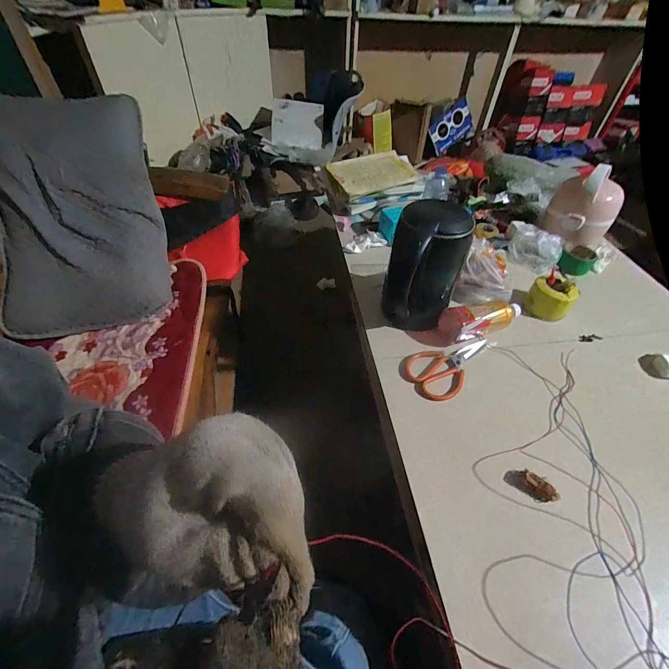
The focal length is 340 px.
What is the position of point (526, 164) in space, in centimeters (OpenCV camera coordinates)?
(60.4, -53.6, 107.0)

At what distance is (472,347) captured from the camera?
688 millimetres

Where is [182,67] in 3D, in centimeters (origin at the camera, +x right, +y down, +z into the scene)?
(-61.0, -107.5, 136.8)

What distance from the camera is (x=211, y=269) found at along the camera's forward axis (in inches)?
40.69

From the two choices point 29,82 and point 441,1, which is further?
point 441,1

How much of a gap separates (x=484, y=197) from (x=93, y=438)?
1.177 metres

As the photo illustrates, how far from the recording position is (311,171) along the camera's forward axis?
5.349 feet

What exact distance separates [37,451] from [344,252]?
0.768 meters

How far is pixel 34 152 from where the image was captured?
86.1 centimetres

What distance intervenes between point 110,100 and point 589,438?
1.342 m

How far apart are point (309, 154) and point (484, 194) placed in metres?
0.822

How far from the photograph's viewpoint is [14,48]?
2.719 ft

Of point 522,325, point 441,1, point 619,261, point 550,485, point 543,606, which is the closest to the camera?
point 543,606

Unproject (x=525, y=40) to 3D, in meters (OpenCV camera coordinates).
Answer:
(1.066, -1.645, 1.900)

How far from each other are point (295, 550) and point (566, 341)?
29.88 inches

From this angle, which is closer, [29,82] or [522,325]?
[522,325]

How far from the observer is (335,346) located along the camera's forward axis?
50.27 inches

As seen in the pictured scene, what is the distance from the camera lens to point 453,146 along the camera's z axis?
7.041 ft

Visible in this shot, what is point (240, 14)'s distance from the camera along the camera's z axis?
136.5cm

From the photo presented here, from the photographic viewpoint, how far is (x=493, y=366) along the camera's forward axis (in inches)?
26.07

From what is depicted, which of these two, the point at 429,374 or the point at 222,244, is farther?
the point at 222,244

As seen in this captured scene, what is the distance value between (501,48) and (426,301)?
2115 mm

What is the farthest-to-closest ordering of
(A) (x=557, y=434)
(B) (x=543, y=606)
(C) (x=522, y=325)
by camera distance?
(C) (x=522, y=325), (A) (x=557, y=434), (B) (x=543, y=606)
